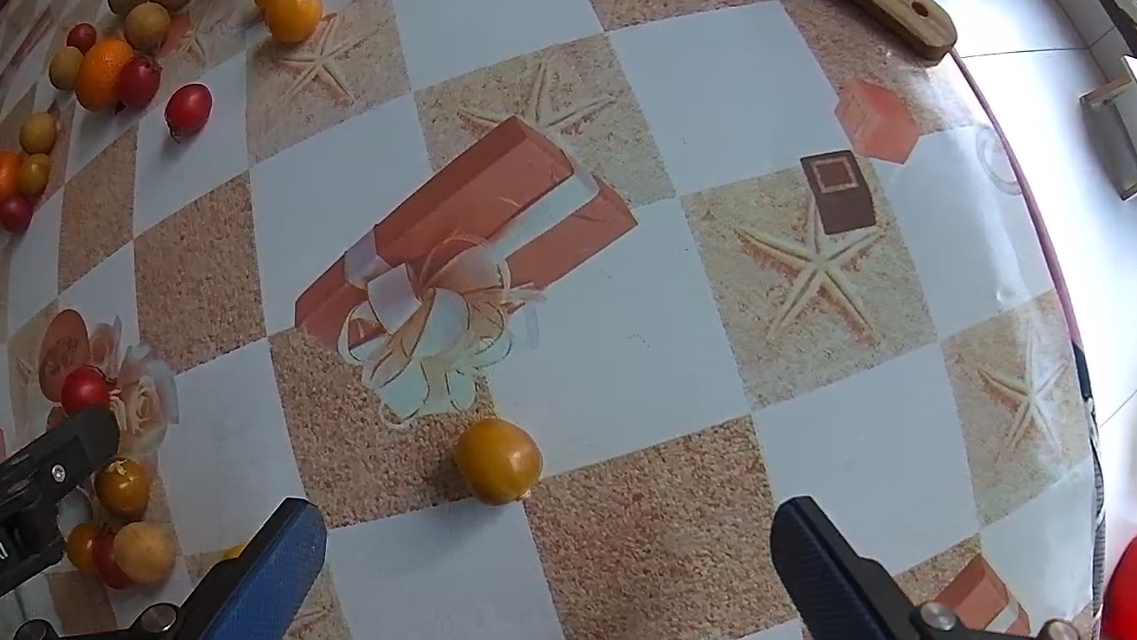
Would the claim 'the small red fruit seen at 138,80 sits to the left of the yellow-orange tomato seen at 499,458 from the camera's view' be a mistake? no
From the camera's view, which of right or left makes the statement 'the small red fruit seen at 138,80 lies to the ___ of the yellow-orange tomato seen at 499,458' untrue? right
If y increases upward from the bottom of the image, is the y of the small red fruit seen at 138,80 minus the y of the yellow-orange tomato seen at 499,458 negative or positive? positive
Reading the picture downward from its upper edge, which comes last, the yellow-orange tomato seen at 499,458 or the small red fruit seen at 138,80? the yellow-orange tomato
